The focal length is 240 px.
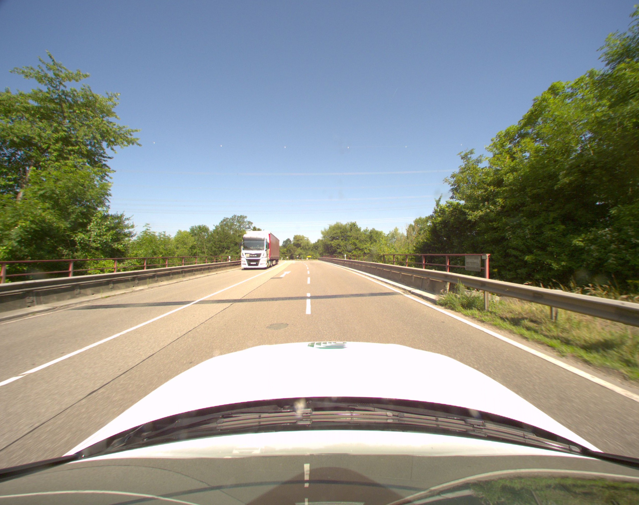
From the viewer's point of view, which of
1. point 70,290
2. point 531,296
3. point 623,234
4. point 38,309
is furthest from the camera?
point 70,290

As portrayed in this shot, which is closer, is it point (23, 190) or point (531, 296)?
point (531, 296)

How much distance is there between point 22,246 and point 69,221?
3327 mm

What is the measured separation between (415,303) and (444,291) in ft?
3.73

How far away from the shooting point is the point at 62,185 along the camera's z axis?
12.5 meters

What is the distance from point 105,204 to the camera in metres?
13.2

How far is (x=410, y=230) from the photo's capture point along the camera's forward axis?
203 ft

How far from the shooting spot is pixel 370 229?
223 ft

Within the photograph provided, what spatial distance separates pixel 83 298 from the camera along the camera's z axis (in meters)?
8.14

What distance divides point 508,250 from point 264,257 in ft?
66.9

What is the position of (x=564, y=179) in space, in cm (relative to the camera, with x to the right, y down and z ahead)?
(667, -197, 663)

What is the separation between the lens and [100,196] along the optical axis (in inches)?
504

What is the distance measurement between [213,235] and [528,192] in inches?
2333

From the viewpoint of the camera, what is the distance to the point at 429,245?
14499 millimetres

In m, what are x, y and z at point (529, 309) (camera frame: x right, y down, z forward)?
(4.39, 1.23, 5.11)

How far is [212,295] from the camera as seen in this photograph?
8880 mm

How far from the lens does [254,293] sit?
9.25 m

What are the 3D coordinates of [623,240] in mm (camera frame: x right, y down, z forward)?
(7368, -253, 5879)

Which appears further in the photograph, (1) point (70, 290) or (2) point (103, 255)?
(2) point (103, 255)

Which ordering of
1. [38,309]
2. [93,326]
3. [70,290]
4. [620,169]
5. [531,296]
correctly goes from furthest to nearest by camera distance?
1. [70,290]
2. [38,309]
3. [620,169]
4. [93,326]
5. [531,296]

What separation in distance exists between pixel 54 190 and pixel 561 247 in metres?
20.5

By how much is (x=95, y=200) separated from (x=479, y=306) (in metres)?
18.0

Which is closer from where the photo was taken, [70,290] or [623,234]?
[623,234]
